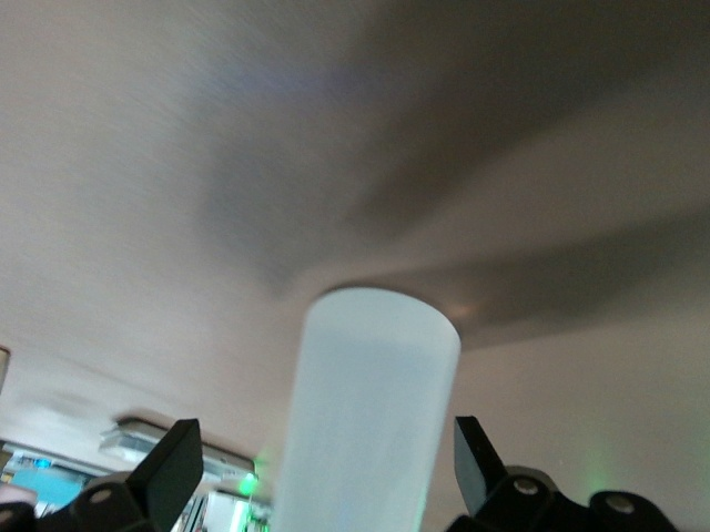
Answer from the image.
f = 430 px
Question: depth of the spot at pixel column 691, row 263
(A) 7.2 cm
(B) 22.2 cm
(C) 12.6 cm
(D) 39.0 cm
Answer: C

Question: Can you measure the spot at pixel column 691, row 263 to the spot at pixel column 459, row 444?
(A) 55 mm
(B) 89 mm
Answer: B

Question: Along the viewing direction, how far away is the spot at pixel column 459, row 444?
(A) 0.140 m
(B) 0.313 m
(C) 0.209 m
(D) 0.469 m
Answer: A

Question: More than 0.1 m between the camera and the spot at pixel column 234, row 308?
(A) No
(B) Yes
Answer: B

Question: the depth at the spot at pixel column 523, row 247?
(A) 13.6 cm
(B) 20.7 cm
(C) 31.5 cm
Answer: A

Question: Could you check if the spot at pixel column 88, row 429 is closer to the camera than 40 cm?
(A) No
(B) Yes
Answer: A

